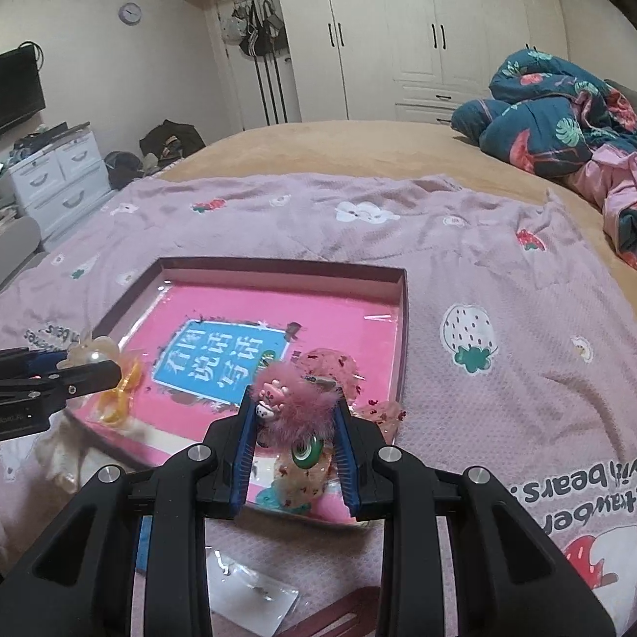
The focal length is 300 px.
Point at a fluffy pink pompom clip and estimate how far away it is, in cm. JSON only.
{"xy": [295, 410], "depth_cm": 10.1}
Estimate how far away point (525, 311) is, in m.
0.237
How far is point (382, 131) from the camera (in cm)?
100.7
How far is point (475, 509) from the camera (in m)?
0.052
